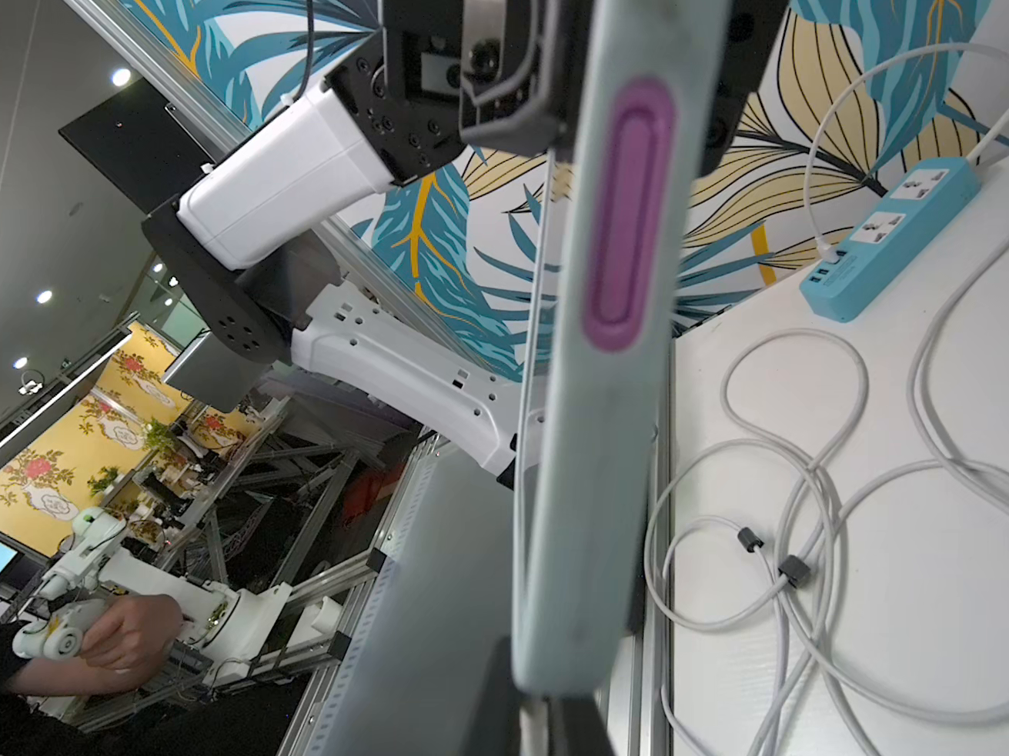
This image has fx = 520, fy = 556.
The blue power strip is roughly 5.1 centimetres across.
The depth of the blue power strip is 44.5 centimetres.
